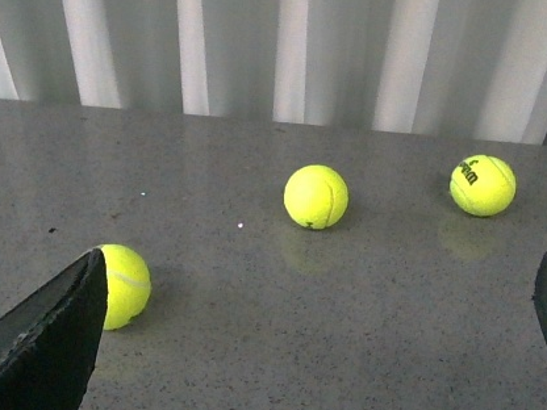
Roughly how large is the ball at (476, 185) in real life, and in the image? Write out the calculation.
Actual size: about 6.8 cm
Edge pixels: (450, 185), (516, 185)
Apparent size = 516 - 450 = 66 px
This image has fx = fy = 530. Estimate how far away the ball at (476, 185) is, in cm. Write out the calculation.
Distance from the camera = focal length * actual size / apparent size = 530 * 6.8 / 66 = 54.6 cm
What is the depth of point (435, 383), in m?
0.401
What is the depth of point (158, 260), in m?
0.499
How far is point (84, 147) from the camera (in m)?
0.672
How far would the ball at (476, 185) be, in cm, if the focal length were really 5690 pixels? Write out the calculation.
Distance from the camera = focal length * actual size / apparent size = 5690 * 6.8 / 66 = 586.2 cm
